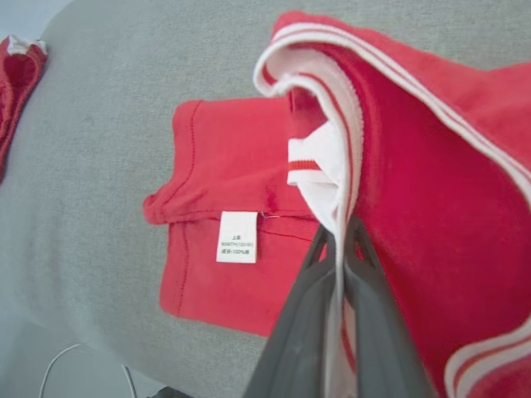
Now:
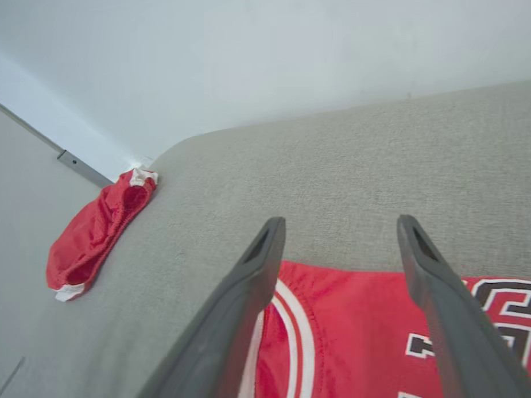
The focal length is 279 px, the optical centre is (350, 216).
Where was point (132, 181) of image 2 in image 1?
[10, 49]
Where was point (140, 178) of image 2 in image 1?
[20, 45]
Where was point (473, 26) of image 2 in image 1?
out of view
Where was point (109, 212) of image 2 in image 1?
out of view
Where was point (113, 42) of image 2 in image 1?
out of view
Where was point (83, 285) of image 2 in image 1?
out of view
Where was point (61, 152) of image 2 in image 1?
out of view
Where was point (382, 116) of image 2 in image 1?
out of view
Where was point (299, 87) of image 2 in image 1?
out of view
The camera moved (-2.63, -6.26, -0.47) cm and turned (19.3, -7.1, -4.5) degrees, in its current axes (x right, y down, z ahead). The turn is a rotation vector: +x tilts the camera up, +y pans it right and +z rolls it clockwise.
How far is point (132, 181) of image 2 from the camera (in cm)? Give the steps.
In image 1: (10, 49)
Lens distortion: too large to triangulate
Estimated depth ≈ 44.4 cm
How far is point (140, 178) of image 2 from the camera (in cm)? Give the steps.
In image 1: (20, 45)
Lens distortion: too large to triangulate
Estimated depth ≈ 46.3 cm
